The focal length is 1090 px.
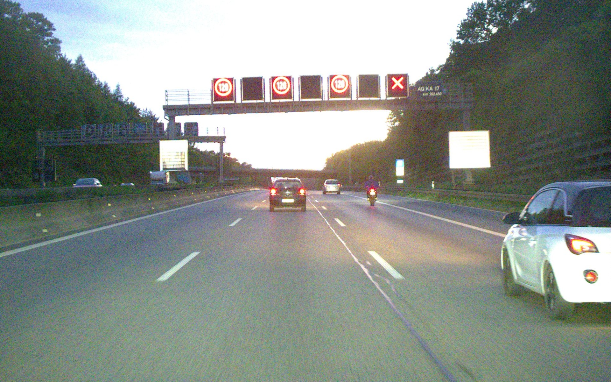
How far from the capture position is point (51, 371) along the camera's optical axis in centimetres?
861

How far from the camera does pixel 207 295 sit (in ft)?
45.8

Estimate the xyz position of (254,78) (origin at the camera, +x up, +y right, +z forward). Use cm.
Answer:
(707, -320, 7118)

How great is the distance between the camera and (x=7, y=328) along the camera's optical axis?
11.0 m

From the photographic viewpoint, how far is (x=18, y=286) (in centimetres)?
1526

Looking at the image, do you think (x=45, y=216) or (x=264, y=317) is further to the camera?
(x=45, y=216)

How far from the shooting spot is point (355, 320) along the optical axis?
38.1ft

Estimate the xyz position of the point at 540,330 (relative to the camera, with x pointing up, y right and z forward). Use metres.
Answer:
(-1.43, 2.37, 10.92)

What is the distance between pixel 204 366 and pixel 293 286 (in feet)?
21.3

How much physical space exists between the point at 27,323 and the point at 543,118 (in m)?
56.8

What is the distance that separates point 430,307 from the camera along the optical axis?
1290 cm

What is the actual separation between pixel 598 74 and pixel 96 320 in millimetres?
47142

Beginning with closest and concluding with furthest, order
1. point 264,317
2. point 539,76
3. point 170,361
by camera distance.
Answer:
point 170,361 → point 264,317 → point 539,76

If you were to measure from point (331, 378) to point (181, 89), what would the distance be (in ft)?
211

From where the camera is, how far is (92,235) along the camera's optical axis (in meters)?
27.8

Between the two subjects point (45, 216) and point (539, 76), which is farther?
point (539, 76)

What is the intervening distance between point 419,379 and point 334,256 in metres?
12.3

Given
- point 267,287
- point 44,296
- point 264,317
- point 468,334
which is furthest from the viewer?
point 267,287

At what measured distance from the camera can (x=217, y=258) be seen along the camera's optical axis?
2017cm

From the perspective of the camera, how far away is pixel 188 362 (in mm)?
9002

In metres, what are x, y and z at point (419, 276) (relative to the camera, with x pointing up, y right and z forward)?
(-1.36, 1.77, 16.65)

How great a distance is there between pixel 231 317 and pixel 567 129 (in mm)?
49446

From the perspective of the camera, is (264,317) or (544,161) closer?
(264,317)
